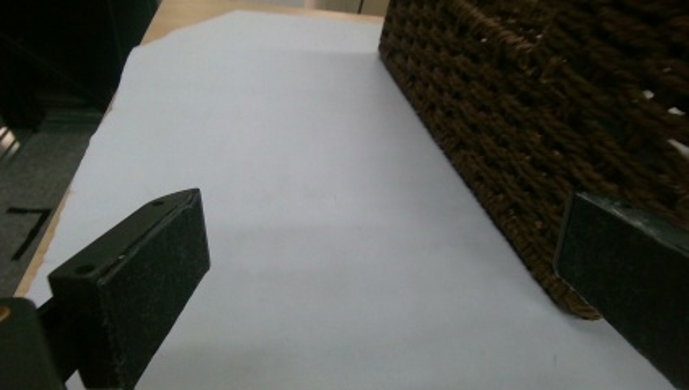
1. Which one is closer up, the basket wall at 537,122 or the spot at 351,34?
basket wall at 537,122
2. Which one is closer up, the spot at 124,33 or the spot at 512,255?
spot at 512,255
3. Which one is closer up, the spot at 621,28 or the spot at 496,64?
spot at 621,28
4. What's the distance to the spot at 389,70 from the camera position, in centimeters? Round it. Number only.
33
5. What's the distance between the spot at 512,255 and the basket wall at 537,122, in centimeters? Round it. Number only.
7
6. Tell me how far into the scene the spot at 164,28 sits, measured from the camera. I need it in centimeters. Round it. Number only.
34
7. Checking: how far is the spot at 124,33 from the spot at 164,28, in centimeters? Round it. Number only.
114
